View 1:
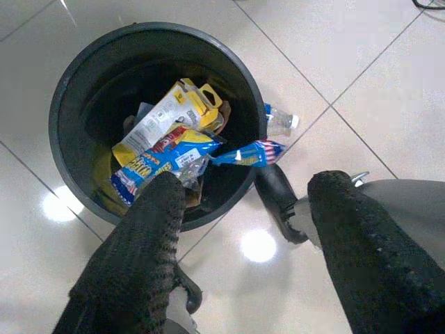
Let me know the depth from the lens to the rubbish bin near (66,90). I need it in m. approximately 0.319 m
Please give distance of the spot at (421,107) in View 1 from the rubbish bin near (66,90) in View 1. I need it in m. approximately 0.747 m
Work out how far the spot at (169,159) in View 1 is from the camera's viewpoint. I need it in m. approximately 0.374 m
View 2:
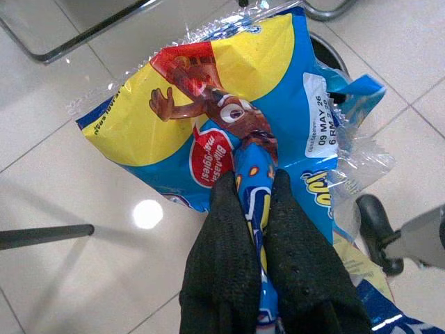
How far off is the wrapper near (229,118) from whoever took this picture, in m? approximately 0.094 m
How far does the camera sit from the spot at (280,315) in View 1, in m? approximately 0.600 m
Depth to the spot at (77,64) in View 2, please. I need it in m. approximately 0.801 m
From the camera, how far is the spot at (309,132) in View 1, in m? approximately 0.626 m
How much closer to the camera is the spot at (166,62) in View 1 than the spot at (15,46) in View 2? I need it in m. 0.407 m
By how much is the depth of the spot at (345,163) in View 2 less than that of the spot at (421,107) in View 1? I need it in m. 0.535 m
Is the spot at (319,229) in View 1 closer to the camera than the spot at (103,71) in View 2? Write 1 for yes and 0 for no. 1
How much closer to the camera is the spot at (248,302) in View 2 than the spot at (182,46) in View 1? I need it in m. 0.307 m
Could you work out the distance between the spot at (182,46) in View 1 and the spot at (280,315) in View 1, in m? approximately 0.559 m
